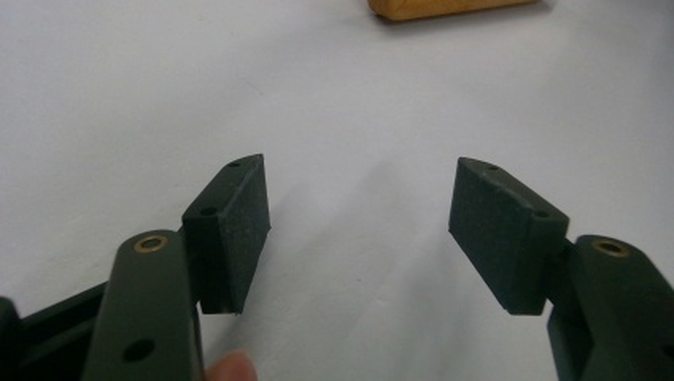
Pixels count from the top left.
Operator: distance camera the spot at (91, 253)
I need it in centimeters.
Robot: Maybe 10.4 centimeters.
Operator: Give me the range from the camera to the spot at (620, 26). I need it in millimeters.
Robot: The camera is 208 millimeters from the spot at (620, 26).
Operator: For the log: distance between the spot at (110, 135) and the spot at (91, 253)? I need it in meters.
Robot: Just about 0.044 meters.
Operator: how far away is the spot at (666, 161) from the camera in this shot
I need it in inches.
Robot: 6.5 inches.
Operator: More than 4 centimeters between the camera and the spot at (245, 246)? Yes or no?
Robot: Yes
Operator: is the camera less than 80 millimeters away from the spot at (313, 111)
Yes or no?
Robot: No
